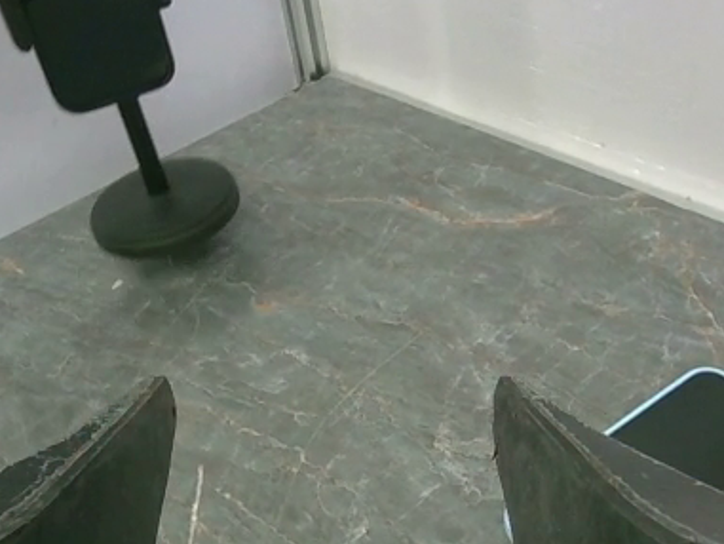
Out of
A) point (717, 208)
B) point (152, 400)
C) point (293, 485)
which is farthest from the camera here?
point (717, 208)

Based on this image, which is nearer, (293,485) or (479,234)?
(293,485)

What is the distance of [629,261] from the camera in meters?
0.493

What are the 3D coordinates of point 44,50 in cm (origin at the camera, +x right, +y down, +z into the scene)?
(-18.0, -12.5, 41.8)

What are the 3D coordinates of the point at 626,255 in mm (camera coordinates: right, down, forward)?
(176, -10, 499)

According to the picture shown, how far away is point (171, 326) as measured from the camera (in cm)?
50.9

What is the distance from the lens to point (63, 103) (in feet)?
1.430

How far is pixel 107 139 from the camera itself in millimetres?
746

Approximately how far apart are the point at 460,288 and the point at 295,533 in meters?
0.202

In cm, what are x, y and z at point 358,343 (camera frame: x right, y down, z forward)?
(-0.3, 4.5, 46.9)

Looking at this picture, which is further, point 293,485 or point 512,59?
point 512,59

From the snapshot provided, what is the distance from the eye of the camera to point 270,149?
68.7 centimetres

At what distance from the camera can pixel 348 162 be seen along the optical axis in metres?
0.648

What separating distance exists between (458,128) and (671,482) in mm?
595

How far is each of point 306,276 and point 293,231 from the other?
6.1 centimetres

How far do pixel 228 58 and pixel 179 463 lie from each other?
1.683 feet

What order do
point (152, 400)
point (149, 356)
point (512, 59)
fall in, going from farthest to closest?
point (512, 59), point (149, 356), point (152, 400)

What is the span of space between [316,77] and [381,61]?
10.6 cm

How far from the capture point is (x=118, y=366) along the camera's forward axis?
0.485 meters

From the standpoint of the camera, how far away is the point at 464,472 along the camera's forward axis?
15.08 inches

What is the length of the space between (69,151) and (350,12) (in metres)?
0.318

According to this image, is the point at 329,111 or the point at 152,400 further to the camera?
the point at 329,111

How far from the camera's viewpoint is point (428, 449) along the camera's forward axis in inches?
15.64
